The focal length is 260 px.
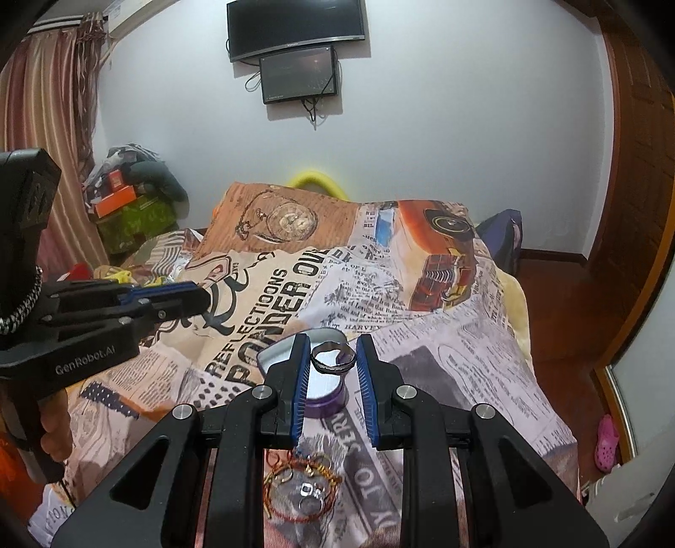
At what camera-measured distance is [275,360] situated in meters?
0.278

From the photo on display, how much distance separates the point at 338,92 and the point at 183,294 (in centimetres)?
138.0

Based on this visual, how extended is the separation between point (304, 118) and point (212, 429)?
1470 millimetres

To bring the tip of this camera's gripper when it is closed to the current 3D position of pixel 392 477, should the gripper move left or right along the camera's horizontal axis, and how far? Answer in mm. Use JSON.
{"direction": "right", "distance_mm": 51}

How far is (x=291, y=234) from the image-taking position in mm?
629

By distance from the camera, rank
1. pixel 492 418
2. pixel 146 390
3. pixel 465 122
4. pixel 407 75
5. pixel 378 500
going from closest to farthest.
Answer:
pixel 492 418 < pixel 378 500 < pixel 146 390 < pixel 407 75 < pixel 465 122

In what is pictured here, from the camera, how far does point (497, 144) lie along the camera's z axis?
3.575 feet

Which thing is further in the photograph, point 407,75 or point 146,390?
point 407,75

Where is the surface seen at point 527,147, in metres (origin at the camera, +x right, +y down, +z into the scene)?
(1.157, -0.767, 1.041)

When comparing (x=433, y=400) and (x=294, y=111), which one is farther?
(x=294, y=111)

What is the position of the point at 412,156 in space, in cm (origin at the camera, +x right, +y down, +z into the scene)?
(45.4, -66.3, 124.7)

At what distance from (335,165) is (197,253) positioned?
0.988m

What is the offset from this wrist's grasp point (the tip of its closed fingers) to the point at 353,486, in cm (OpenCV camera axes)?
(1.9, 13.1, 3.1)

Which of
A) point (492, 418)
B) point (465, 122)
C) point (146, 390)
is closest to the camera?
point (492, 418)

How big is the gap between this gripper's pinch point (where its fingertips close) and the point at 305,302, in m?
0.242

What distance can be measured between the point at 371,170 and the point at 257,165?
0.661m

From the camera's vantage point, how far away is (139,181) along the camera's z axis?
1215 millimetres

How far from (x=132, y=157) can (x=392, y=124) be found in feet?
5.313

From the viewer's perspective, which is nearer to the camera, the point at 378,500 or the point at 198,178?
the point at 378,500

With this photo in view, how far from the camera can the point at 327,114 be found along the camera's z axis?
3.891ft

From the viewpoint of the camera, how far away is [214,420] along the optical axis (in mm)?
66

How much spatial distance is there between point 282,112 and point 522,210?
154.7 centimetres

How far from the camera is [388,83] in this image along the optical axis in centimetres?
103.5

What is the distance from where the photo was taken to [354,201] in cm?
145.0

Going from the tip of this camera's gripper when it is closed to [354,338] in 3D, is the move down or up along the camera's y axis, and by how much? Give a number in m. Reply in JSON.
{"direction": "down", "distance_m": 0.037}

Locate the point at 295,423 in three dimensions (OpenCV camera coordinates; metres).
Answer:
(-0.010, 0.044, 0.070)

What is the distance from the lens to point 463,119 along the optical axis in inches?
41.90
